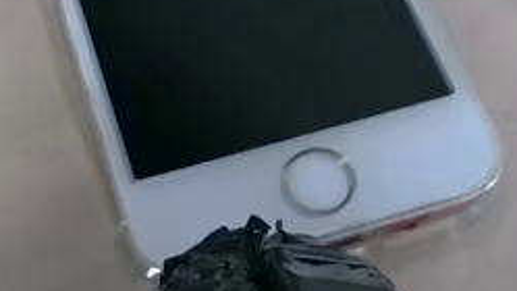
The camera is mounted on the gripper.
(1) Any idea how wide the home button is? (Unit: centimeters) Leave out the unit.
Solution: 1.1
